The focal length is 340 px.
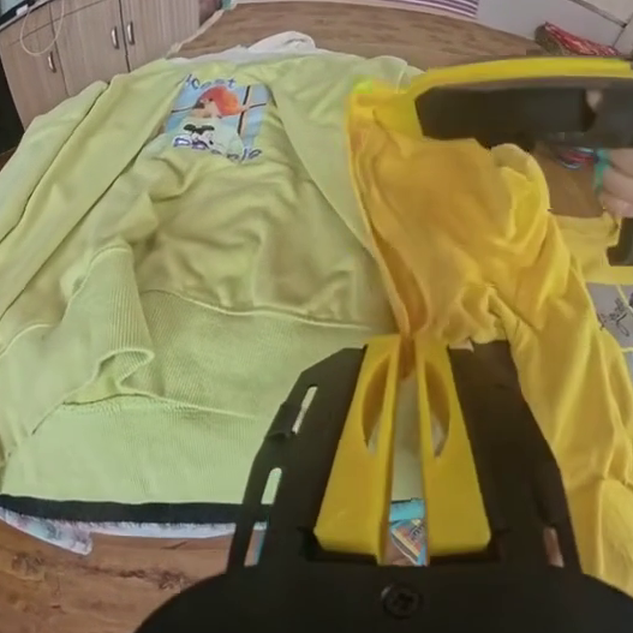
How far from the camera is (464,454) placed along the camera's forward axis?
0.069 m

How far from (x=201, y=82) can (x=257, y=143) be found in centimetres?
19.9

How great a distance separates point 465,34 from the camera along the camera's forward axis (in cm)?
114.8

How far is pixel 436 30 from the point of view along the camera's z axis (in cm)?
111.7

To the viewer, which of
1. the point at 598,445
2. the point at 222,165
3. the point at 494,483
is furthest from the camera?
the point at 222,165

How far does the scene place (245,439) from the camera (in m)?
0.217

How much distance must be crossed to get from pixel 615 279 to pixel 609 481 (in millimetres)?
246

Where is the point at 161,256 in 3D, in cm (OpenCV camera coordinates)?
(-12.2, -4.6, 25.5)

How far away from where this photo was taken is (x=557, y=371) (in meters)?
0.203

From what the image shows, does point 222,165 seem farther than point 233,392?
Yes

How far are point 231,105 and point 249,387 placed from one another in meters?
0.412

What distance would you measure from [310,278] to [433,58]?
97.6cm

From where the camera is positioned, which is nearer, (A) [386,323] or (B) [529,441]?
(B) [529,441]

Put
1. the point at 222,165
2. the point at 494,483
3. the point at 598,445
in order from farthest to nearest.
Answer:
the point at 222,165 > the point at 598,445 > the point at 494,483

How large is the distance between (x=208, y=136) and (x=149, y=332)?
0.922ft

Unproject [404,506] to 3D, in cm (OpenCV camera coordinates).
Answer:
(5.4, 13.2, 20.7)

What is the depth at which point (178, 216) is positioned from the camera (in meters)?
0.298

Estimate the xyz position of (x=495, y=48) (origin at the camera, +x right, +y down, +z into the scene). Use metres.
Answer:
(0.665, -1.175, 1.046)

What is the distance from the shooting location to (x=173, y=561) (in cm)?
66.9

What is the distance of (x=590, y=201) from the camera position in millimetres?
409

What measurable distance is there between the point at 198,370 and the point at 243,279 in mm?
75

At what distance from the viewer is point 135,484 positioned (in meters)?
0.221

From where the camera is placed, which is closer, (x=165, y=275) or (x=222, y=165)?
(x=165, y=275)
